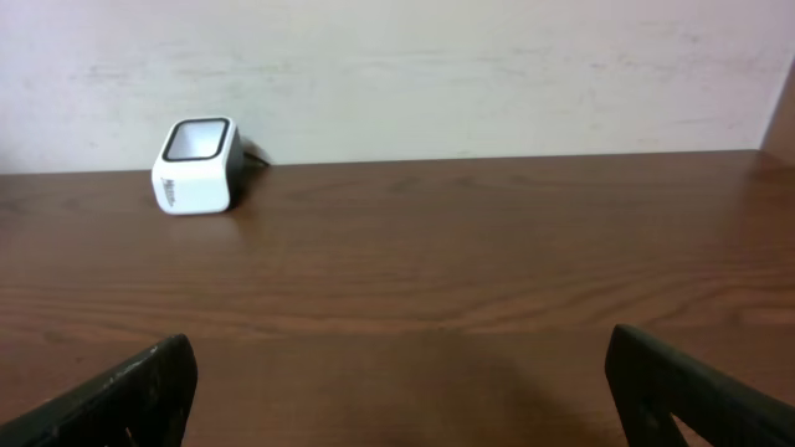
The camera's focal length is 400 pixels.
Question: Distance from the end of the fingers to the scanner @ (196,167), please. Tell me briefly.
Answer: 44.7 cm away.

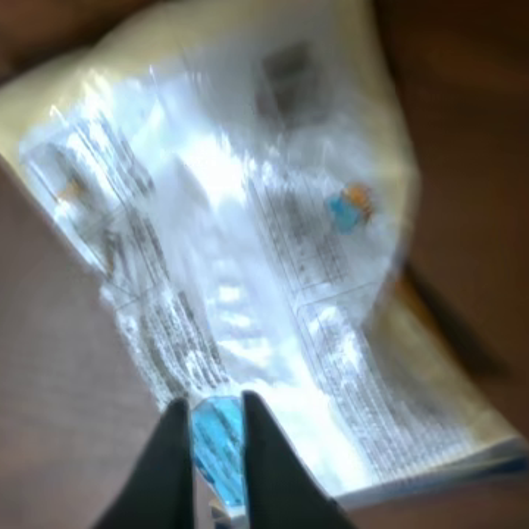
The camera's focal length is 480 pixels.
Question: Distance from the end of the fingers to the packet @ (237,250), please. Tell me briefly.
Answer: 9.0 cm away.

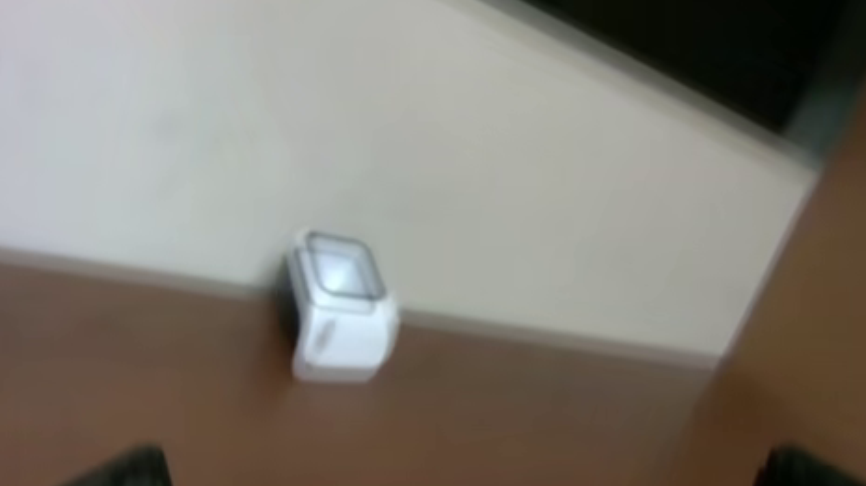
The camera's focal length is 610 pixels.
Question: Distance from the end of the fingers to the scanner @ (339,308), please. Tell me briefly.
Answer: 44.2 cm away.

